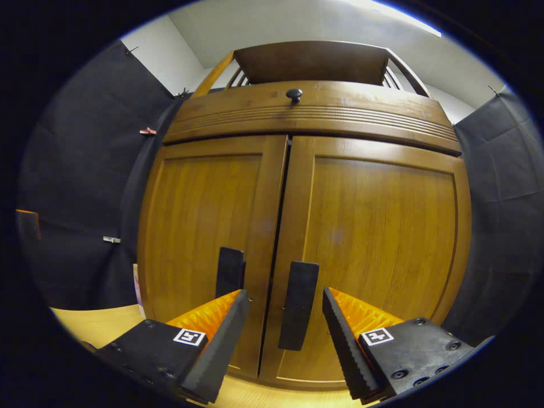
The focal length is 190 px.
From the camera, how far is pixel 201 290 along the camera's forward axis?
8.86 inches

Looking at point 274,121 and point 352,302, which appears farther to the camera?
point 274,121

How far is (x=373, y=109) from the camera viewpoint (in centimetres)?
21.2

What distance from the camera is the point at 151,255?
0.260m

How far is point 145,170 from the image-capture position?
81.2cm

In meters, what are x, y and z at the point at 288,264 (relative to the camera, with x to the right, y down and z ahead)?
(0.019, 0.080, 0.198)

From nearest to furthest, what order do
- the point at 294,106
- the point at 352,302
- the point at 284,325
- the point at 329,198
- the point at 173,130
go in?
the point at 352,302
the point at 284,325
the point at 329,198
the point at 294,106
the point at 173,130

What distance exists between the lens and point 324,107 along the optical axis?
0.234 m

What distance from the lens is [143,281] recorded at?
256mm

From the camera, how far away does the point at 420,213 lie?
165 millimetres

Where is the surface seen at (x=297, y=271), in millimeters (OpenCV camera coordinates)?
(24, 74, 163)

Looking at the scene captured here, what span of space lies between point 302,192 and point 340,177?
5.2 centimetres

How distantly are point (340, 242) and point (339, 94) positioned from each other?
266 mm

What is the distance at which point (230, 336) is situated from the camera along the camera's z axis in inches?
3.34

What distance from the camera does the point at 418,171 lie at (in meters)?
0.175

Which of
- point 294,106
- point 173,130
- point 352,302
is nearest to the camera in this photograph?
point 352,302

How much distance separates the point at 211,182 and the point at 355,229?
0.679 feet

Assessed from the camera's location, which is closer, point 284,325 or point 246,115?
point 284,325

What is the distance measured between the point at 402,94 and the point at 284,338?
46.2 cm

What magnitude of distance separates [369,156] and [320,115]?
0.333 ft

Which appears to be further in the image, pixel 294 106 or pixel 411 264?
pixel 294 106

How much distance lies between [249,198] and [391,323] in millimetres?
213

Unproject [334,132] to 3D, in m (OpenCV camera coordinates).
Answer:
(0.083, -0.112, 0.220)
